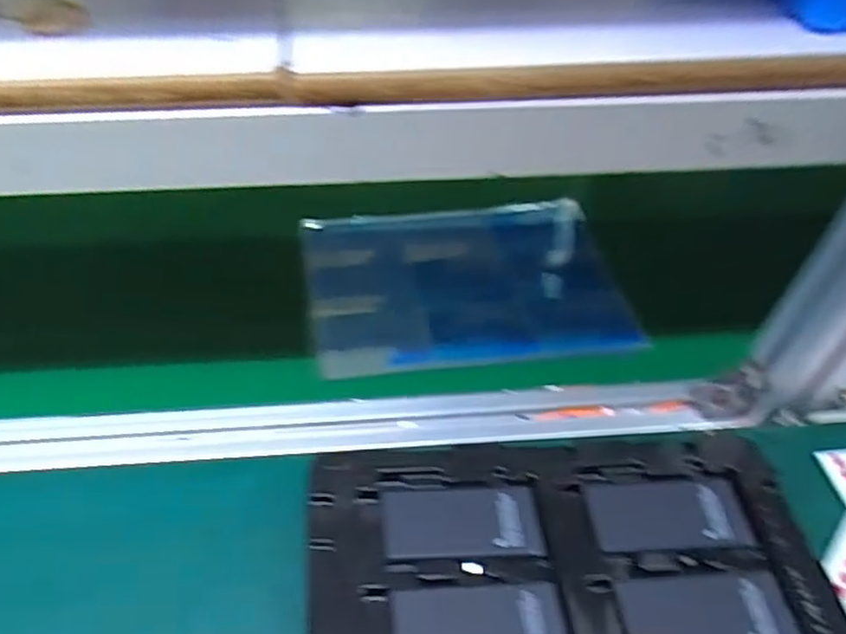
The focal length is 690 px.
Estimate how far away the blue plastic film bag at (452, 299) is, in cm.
55.7
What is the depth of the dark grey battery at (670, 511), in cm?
39.4
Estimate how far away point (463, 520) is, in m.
0.390
